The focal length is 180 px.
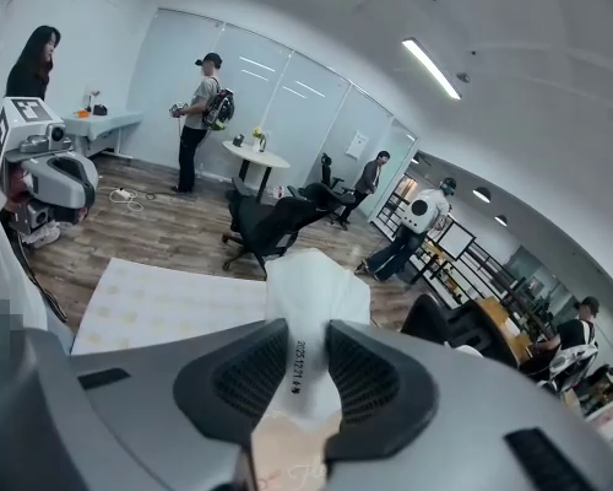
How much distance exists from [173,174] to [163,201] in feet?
2.74

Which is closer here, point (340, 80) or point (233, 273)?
point (233, 273)

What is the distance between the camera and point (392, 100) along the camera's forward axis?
8.708 feet

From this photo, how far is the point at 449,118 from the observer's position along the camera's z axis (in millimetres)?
2724

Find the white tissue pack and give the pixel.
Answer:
(313, 292)

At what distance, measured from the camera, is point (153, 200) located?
70.97 inches

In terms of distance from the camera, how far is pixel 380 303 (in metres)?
2.13

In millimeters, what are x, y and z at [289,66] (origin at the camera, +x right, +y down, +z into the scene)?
(-264, -2622, 2042)

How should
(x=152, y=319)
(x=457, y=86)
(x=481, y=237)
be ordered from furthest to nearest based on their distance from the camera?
(x=481, y=237)
(x=457, y=86)
(x=152, y=319)

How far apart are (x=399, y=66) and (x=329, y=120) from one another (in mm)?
1725

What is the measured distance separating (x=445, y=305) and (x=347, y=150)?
3.35m

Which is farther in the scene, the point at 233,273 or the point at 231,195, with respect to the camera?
the point at 231,195

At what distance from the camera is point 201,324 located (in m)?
0.45

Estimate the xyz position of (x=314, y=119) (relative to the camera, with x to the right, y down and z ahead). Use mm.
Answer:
(123, -2062, 2657)

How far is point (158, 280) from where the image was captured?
475mm

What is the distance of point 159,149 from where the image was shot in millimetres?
2255

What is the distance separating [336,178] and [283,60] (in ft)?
7.18

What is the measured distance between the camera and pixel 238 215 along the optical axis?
1.43 m
